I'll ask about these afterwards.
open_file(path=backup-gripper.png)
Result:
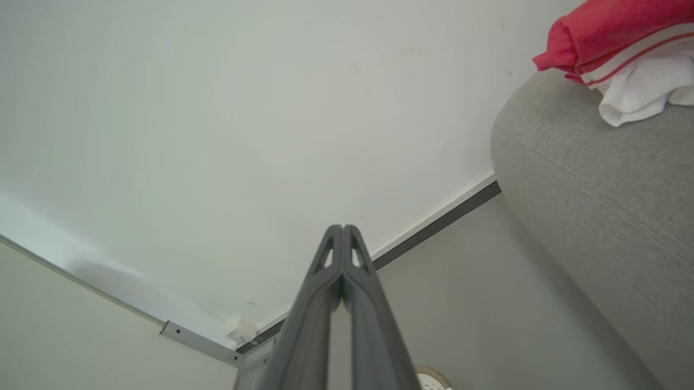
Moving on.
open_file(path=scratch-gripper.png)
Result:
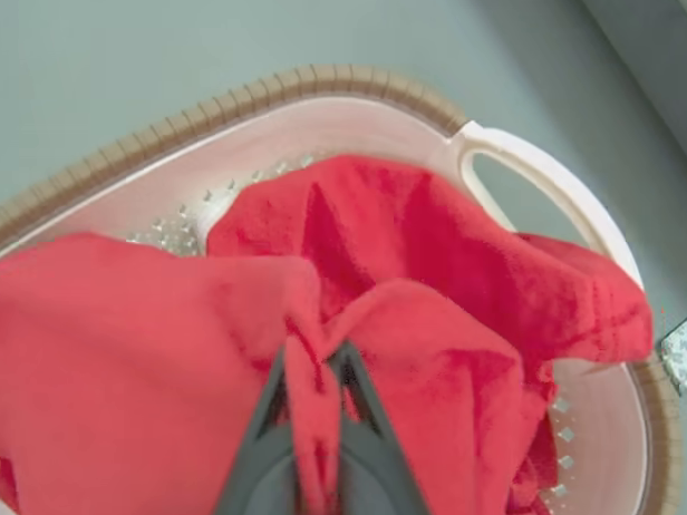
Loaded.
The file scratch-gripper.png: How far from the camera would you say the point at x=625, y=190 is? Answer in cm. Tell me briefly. 41.8 cm, roughly.
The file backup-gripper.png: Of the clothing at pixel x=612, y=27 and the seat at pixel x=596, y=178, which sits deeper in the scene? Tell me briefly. The seat is deeper.
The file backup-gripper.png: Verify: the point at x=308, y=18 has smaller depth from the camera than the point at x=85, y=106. Yep
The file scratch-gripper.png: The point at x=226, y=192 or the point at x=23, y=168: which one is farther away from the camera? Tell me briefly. It would be the point at x=23, y=168.
